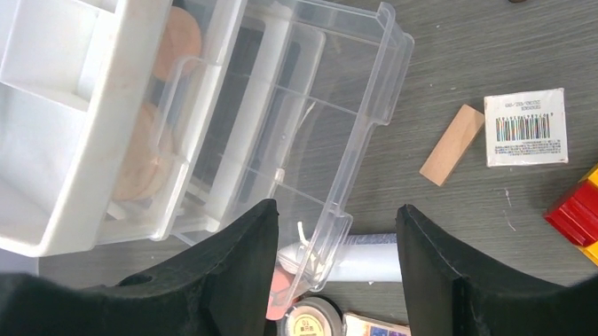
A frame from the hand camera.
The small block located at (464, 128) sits 9.0 inches from the gripper's fingertips.
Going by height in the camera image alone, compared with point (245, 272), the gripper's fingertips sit higher.
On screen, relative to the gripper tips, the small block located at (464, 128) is higher.
